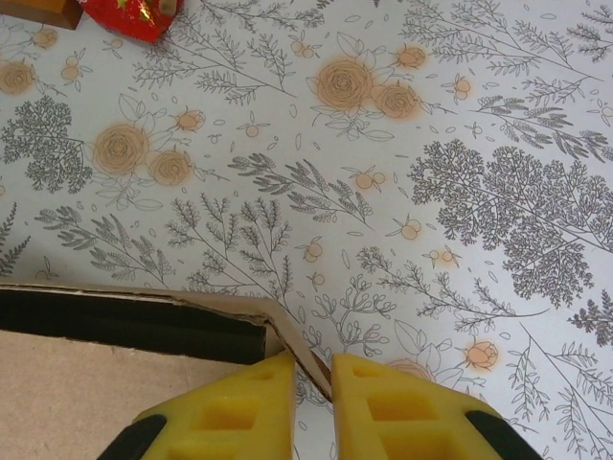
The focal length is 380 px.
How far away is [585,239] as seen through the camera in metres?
0.256

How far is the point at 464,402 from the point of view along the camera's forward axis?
0.066 meters

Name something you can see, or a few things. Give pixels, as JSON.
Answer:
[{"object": "box wall", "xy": [124, 326]}]

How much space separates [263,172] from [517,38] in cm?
22.3

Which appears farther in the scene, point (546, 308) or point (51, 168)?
point (51, 168)

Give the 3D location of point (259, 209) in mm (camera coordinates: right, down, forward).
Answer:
(-35, -14, 264)

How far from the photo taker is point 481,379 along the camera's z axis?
240 millimetres

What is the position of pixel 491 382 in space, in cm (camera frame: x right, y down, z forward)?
(11.8, 9.9, 23.9)

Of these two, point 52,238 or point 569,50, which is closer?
point 52,238

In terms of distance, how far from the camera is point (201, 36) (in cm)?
29.1

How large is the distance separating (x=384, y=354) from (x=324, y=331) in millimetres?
42

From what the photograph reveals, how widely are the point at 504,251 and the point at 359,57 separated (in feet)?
0.584

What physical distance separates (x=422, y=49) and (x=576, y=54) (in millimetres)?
117

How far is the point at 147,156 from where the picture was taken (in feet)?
0.893

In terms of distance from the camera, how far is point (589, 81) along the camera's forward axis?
0.279 m

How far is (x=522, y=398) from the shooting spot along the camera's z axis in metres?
0.237

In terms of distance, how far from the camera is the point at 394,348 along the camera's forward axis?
244 millimetres
